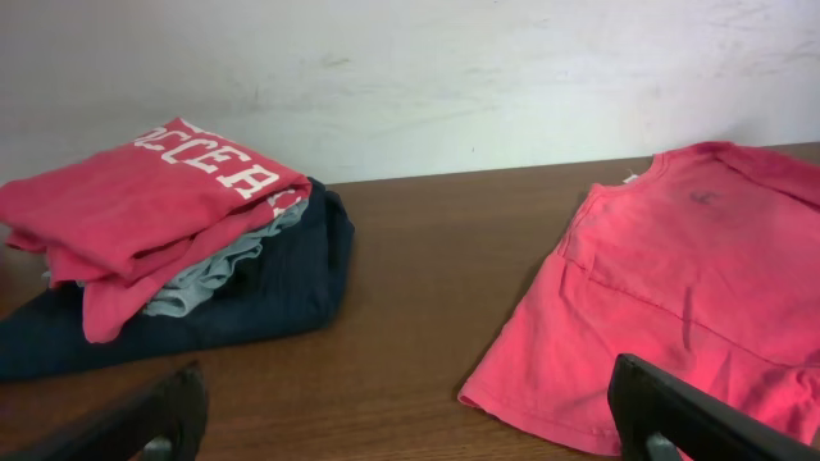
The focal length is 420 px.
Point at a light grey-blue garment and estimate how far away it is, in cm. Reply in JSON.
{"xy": [188, 288], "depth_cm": 31.7}
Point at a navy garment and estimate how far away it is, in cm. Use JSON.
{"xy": [277, 300], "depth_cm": 33.6}
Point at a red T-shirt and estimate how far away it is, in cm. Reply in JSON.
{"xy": [675, 282], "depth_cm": 37.7}
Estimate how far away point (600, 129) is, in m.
0.619
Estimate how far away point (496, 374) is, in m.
0.300
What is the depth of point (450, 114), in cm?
59.1
